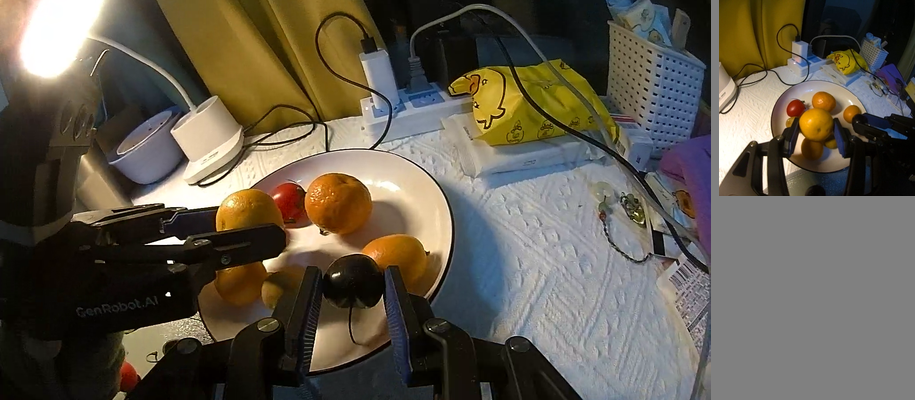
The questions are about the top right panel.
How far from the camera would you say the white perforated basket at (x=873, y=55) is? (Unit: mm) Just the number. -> 286
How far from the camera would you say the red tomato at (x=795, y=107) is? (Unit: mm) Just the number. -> 148
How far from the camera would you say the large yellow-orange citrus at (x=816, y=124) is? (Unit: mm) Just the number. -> 97
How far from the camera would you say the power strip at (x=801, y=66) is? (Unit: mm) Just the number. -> 234
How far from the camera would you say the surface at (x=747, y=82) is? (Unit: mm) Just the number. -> 200
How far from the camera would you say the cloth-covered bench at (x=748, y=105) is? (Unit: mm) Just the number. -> 161
